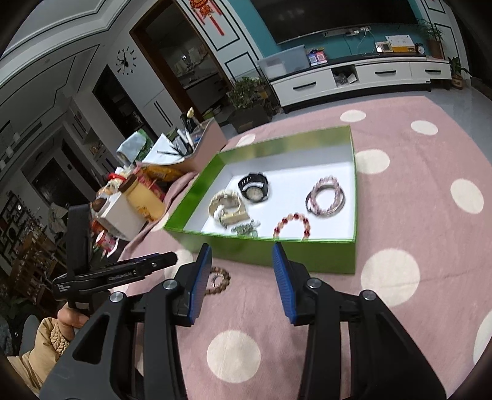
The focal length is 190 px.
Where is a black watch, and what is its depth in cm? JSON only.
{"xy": [253, 186], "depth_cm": 31.8}
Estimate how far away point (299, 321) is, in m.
0.065
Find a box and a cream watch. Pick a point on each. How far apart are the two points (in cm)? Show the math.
Box: pixel (294, 161), depth ≈ 33.8 cm
Cream watch: pixel (229, 199), depth ≈ 33.9 cm
Gap across the image ≈ 13.8 cm
Depth gap = 33.9 − 33.8 = 0.1 cm
Distance = √(gap across the image² + depth gap²) = √(13.8² + 0.1²) = 13.8 cm
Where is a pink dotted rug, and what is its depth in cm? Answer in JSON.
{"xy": [236, 330], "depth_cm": 18.9}
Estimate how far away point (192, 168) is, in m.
0.549
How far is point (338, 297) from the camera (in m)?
0.066
